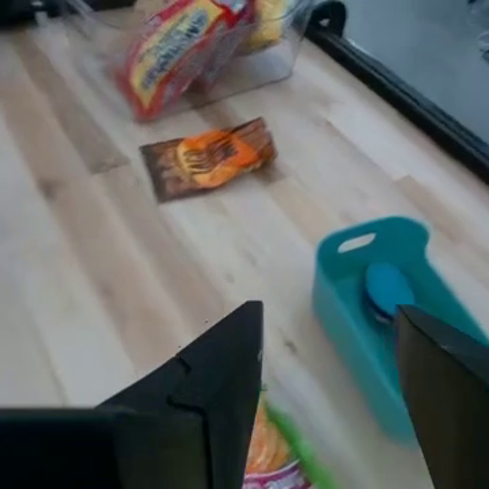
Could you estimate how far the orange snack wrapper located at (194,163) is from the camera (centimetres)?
Roughly 42.7 cm.
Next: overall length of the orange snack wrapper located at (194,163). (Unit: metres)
I'd guess 0.119 m.
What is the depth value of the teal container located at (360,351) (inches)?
11.0 in from the camera.
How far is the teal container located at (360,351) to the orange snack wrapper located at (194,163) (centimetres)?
Somewhere around 24.8 cm.
